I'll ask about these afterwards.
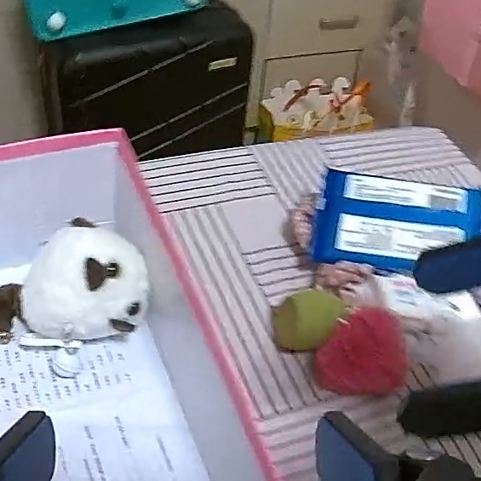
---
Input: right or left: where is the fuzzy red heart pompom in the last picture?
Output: right
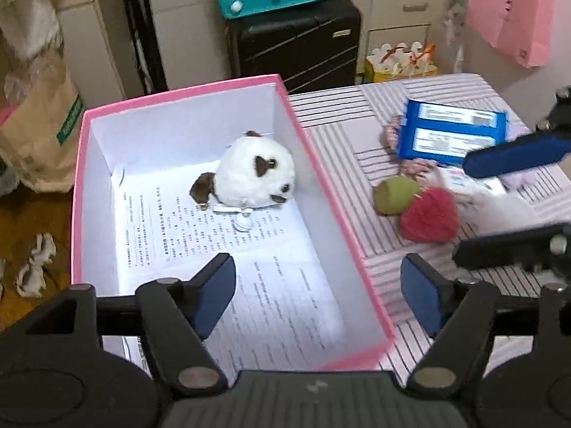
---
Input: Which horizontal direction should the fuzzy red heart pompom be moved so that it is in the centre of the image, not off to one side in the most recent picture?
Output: left
